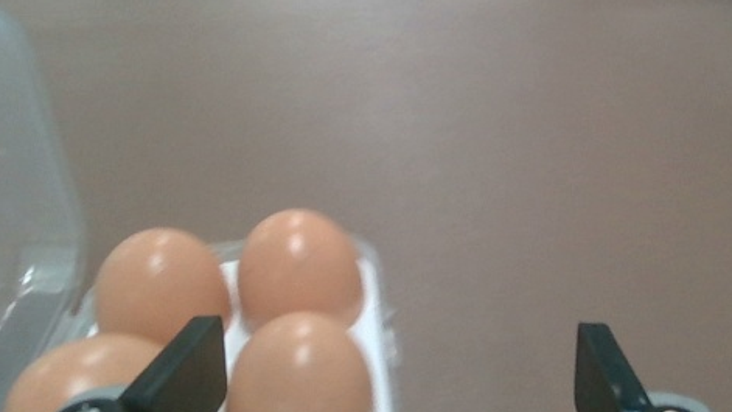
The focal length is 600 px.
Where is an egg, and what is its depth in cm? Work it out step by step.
Location: (302, 386)
Endpoints: (227, 398), (372, 398)
Size in pixels = 372 − 227 = 145 px
True size ≈ 3.6 cm
Distance = focal length × true size ÷ size in pixels = 600 × 3.6 ÷ 145 = 14.9 cm
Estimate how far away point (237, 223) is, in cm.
29.7
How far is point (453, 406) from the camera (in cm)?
20.8
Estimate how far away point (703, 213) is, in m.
0.302
